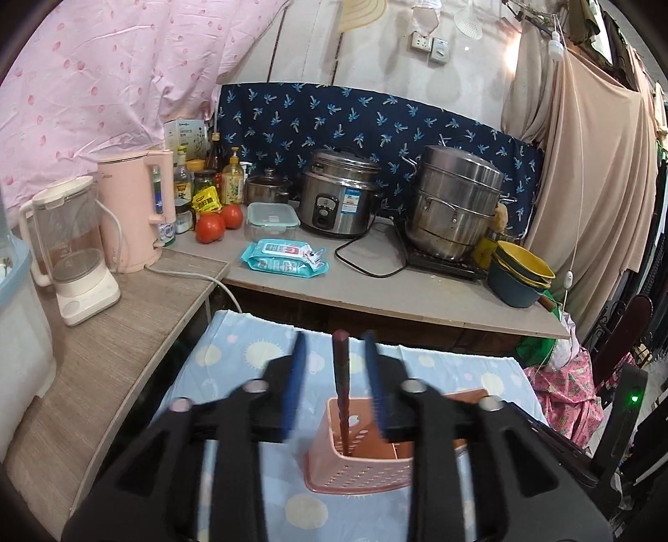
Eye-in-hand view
* **the blue patterned tablecloth at x=234, y=367 depth beyond the pink perforated utensil basket at x=359, y=471 (meters):** 0.181
* **the rice cooker at x=338, y=200 depth (meters):** 0.740
* **the spot at x=317, y=395 z distance from camera (meters):** 0.350
* **range the rice cooker at x=338, y=200 to the wipes pack at x=284, y=259 (meters):** 0.274
* **depth of the pink kettle at x=138, y=209 (meters):** 0.389
* **the spot at x=236, y=314 distance from viewpoint (meters):** 0.465
* **the spot at x=423, y=152 or the wipes pack at x=284, y=259 farther away:** spot at x=423, y=152
* **range to the steel steamer pot at x=455, y=209 (meters):** 0.637
